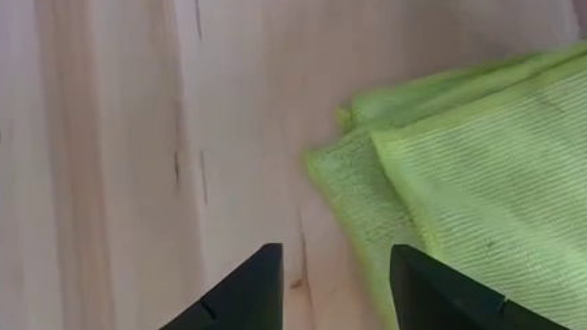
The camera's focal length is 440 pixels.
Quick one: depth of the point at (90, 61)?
In this image, the depth of the point at (90, 61) is roughly 22.1 centimeters.
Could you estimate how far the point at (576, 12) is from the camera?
Along the camera's viewing axis, the point at (576, 12) is 18.8 centimeters out.
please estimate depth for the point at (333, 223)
In this image, the depth of the point at (333, 223) is roughly 18.7 centimeters.
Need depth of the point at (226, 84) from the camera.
The range from the camera to the point at (226, 84) is 20.7 centimeters.
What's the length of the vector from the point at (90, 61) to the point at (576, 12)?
Measured in 3D, the distance from the point at (90, 61) to the point at (576, 12) is 22.3 centimeters.
